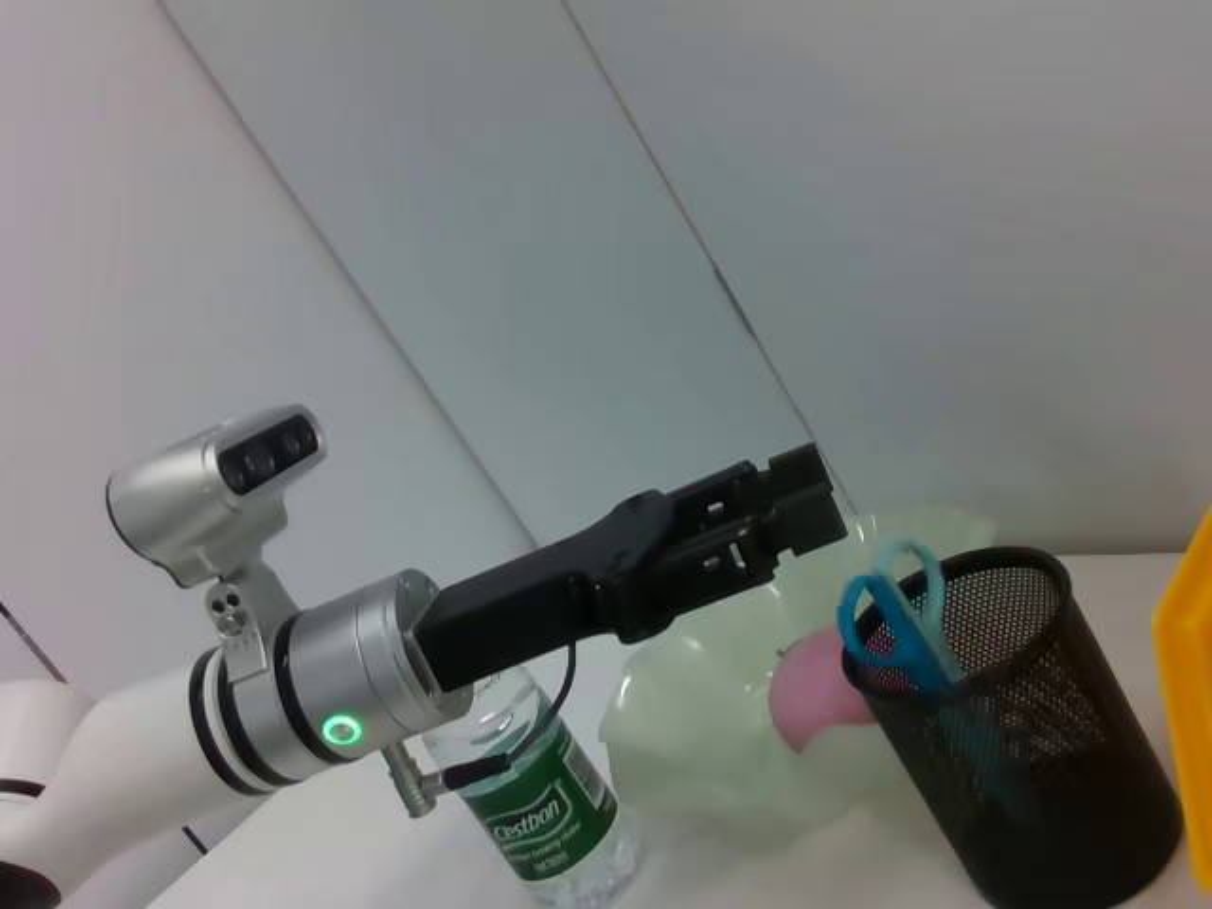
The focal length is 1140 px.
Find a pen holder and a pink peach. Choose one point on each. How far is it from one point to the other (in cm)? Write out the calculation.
Pen holder: at (1051, 760), depth ~ 37.3 cm
Pink peach: at (817, 692), depth ~ 51.3 cm
Gap across the image ~ 5.1 cm
Depth gap = 51.3 - 37.3 = 14.0 cm
Distance = sqrt(gap across the image**2 + depth gap**2) = sqrt(5.1**2 + 14.0**2) = 14.9 cm
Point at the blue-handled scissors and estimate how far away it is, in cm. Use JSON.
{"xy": [908, 608], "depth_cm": 41.0}
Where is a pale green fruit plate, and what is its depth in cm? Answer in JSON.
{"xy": [709, 712], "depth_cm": 60.8}
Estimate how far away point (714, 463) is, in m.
0.779
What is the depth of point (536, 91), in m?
0.687
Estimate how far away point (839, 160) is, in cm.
56.1
